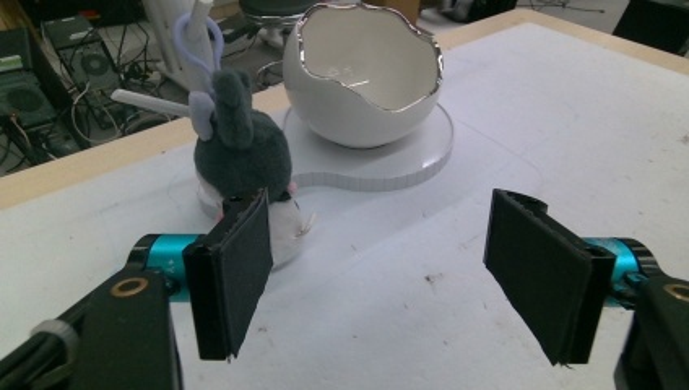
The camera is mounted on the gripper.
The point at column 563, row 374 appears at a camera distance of 7.9 inches.
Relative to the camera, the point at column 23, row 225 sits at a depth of 10.7 inches.
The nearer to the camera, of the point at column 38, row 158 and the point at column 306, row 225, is the point at column 306, row 225.
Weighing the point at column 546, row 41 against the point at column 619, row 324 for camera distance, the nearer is the point at column 619, row 324.
